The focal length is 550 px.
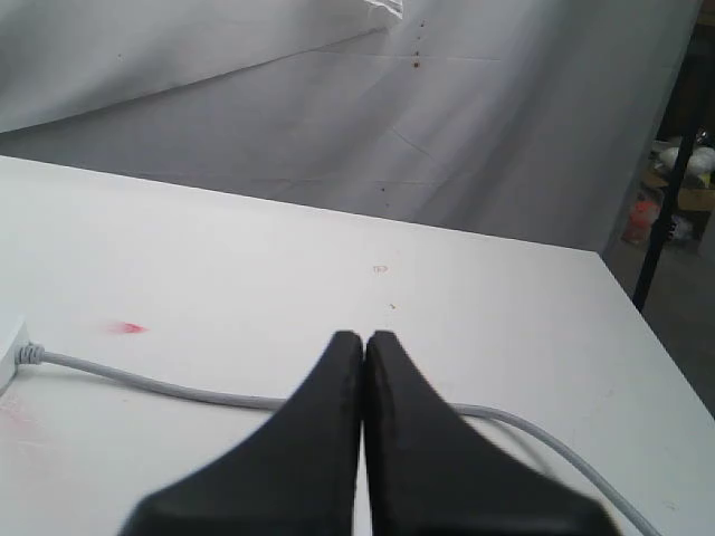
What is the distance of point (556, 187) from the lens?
1.067 meters

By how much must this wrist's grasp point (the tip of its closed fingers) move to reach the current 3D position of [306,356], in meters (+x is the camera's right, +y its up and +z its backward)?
(-0.041, -0.053, -0.313)

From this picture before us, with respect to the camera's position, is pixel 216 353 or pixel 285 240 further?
pixel 285 240

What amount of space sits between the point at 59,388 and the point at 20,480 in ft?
0.239

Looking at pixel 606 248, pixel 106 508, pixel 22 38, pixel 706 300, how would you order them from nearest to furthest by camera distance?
pixel 106 508 < pixel 22 38 < pixel 606 248 < pixel 706 300

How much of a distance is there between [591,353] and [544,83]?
63.1 centimetres

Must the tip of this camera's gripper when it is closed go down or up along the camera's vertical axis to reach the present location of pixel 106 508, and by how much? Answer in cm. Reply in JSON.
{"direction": "down", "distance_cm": 10.6}

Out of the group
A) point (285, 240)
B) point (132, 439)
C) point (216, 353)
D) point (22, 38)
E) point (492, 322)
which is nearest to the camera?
point (132, 439)

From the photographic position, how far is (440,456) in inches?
2.71

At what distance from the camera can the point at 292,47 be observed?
3.127 ft

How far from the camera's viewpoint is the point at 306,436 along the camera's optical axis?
7.4cm

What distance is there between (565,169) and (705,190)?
1816mm

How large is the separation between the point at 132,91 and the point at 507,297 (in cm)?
76.6

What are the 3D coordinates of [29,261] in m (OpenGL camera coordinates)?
(-0.287, -0.013, -0.488)

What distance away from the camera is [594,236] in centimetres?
110.8

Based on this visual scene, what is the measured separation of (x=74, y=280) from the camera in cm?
47.3

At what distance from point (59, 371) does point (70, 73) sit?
764 millimetres

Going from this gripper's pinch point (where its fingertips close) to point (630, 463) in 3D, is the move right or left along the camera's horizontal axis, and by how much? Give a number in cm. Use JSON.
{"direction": "right", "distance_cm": 19.0}

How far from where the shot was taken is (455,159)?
3.436ft

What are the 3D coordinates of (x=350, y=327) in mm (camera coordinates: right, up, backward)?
(-5, -70, -477)

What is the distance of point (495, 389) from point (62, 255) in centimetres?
39.7

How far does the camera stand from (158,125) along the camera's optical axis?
3.329 ft

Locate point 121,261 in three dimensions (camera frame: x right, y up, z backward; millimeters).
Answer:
(-217, -14, -511)

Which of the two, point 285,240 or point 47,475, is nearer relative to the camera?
point 47,475

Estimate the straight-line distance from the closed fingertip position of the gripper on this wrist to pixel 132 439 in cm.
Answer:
27.2

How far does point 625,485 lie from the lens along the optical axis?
0.369 meters

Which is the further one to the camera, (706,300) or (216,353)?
(706,300)
